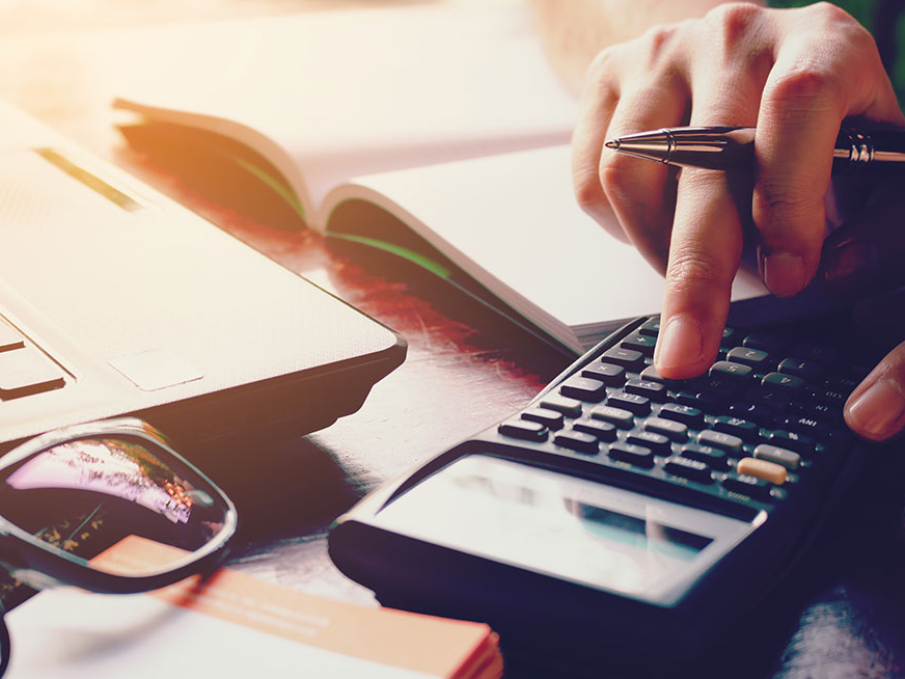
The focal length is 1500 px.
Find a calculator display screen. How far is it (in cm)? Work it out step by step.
Pixel: (567, 526)
Edge pixels: (386, 505), (722, 554)
Size in pixels = sqrt((722 - 386)**2 + (554 - 505)**2) = 340 px
Actual size ~ 6.1 cm
Distance = focal length * actual size / size in pixels = 1500 * 6.1 / 340 = 26.9 cm
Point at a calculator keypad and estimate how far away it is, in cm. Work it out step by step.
Pixel: (701, 414)
Edge pixels: (498, 430), (841, 411)
Size in pixels = sqrt((841 - 498)**2 + (430 - 411)**2) = 344 px
Actual size ~ 6.8 cm
Distance = focal length * actual size / size in pixels = 1500 * 6.8 / 344 = 29.7 cm
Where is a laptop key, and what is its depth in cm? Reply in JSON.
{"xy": [19, 372], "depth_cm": 28.9}
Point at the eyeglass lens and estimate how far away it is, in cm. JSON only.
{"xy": [110, 499], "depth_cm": 27.6}
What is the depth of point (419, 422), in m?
0.335
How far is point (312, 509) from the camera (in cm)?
29.7
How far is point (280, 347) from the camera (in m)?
0.310
